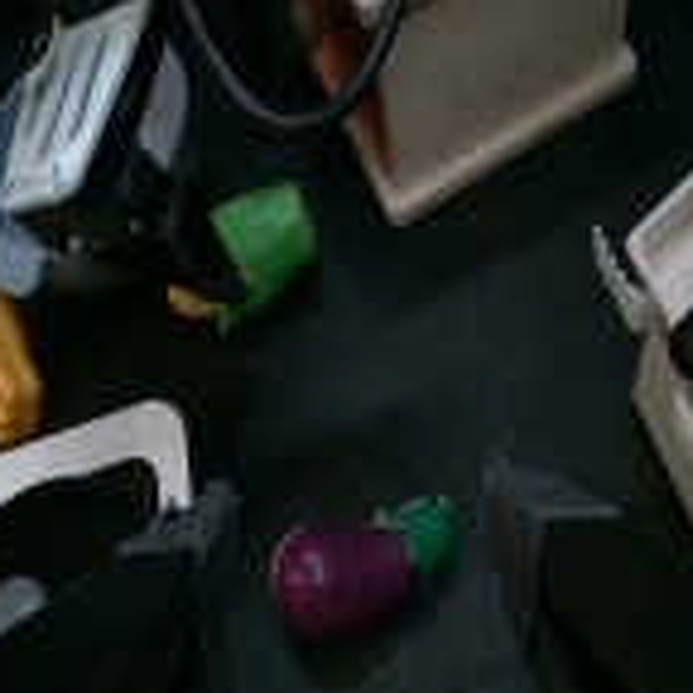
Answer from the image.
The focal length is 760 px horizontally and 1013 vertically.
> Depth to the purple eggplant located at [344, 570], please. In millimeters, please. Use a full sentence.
From the lens, the purple eggplant located at [344, 570] is about 302 mm away.
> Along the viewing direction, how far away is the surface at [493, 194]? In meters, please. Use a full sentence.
From the viewpoint of this photo, the surface at [493, 194] is 0.411 m away.
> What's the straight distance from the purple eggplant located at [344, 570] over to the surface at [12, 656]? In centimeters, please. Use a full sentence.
Taking depth into account, the purple eggplant located at [344, 570] and the surface at [12, 656] are 22.6 cm apart.
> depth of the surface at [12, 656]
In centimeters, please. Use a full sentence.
Seen from the camera, the surface at [12, 656] lies at a depth of 8.3 cm.
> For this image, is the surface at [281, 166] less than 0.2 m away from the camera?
no
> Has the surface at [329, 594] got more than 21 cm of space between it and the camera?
yes
